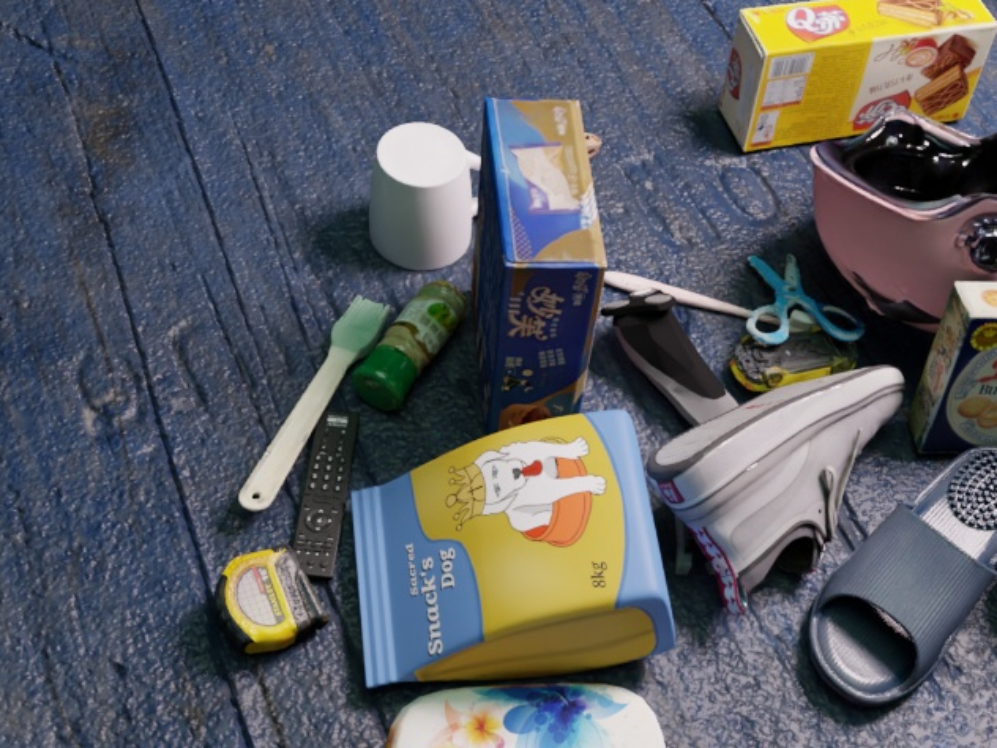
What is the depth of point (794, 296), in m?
1.17
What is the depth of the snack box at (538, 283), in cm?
103.8
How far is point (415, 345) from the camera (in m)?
1.07
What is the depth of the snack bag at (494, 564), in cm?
98.4
